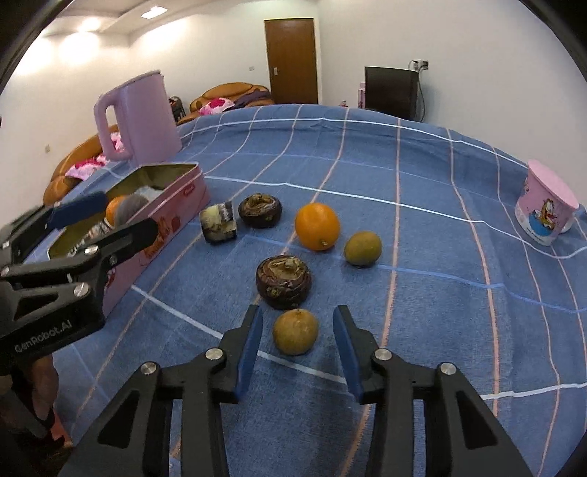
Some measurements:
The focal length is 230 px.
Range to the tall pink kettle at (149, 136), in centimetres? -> 35.6
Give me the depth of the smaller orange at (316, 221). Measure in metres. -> 0.168
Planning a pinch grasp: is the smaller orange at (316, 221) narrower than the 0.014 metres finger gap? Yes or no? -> no
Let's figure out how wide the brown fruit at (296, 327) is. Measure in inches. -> 1.0
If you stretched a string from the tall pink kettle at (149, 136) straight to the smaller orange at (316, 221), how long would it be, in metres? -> 0.435
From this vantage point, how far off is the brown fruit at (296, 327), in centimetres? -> 11.5
